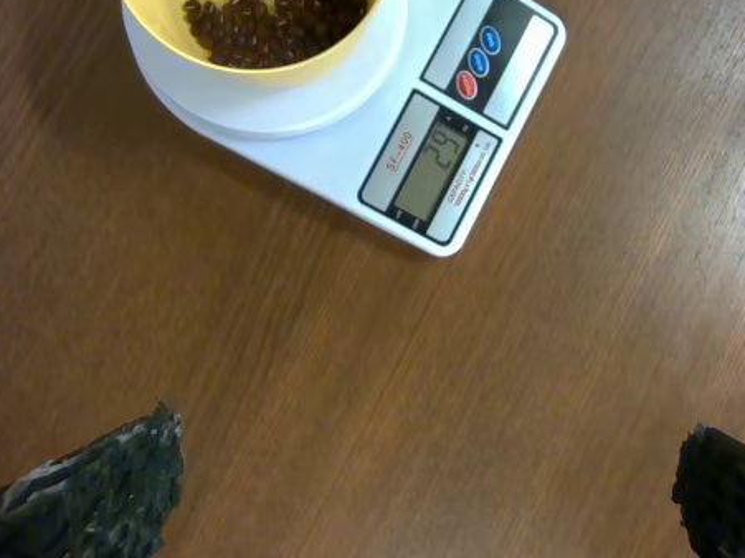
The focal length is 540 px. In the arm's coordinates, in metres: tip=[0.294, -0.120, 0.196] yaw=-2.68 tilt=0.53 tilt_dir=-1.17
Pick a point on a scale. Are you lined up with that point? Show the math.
Scale: pixel (392, 136)
Going straight down, the gripper lands at: (424, 350)
Offset right in the picture ≈ -0.019 m
Offset up in the picture ≈ 0.114 m
Picture right, in the arm's axes = (cos(yaw), sin(yaw)) = (cos(-2.68), sin(-2.68)) = (-0.895, -0.445)
Picture up, in the arm's axes = (-sin(yaw), cos(yaw)) = (0.445, -0.895)
Move = offset right × picture right + offset up × picture up = -0.019 × (-0.895, -0.445) + 0.114 × (0.445, -0.895) = (0.068, -0.094) m
Target = tip + move = (0.294, -0.120) + (0.068, -0.094) = (0.362, -0.214) m
Distance to move = √(0.068² + (-0.094)²) = 0.116 m
Lined up (within 0.02 m)? 0.116 ≥ 0.02, so no
